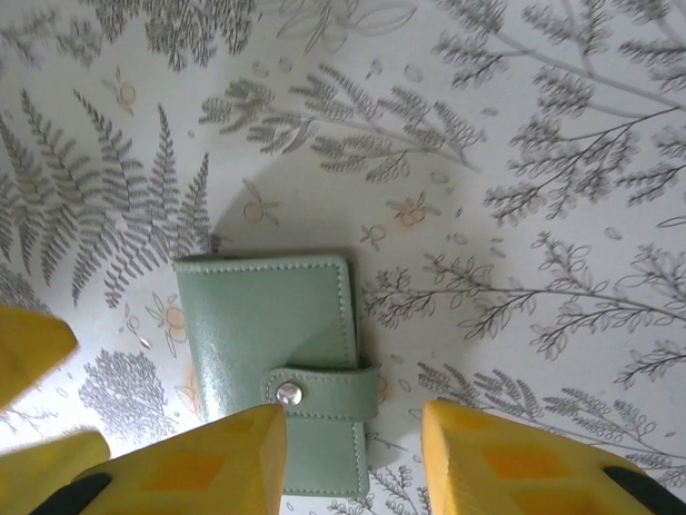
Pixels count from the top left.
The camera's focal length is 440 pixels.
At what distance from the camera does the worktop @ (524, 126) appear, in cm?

14.4

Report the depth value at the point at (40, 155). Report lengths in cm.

20.2

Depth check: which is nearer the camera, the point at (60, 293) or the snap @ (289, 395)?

snap @ (289, 395)

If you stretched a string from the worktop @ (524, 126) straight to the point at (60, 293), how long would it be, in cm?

22.6

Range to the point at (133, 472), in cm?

6.5

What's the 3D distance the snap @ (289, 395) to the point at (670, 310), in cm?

13.8

